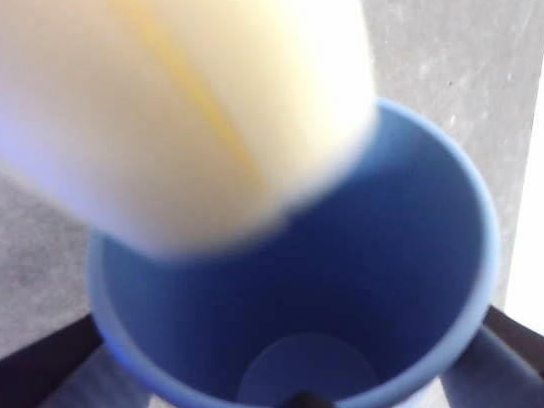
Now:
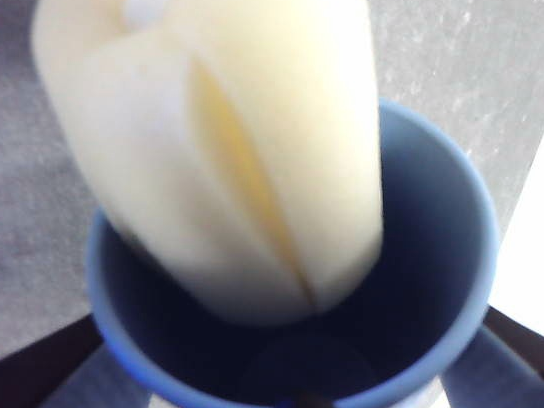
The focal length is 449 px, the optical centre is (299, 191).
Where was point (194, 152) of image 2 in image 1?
moved
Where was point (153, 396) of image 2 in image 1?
on the gripper
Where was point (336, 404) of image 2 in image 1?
on the gripper
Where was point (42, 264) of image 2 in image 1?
out of view
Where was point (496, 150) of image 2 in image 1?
[485, 113]
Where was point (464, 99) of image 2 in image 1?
[430, 64]
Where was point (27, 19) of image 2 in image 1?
out of view
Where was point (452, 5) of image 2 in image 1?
out of view
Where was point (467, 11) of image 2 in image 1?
out of view
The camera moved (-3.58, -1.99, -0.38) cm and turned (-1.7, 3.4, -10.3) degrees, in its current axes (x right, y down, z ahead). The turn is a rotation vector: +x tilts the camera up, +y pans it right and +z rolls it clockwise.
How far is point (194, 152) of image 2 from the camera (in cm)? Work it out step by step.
Match in image 1: it moved, so can't triangulate
Depth by eye ≈ 7.0 cm
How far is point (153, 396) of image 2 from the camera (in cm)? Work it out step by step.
Match in image 1: it moves with the camera, so can't triangulate
Depth by eye ≈ 5.4 cm
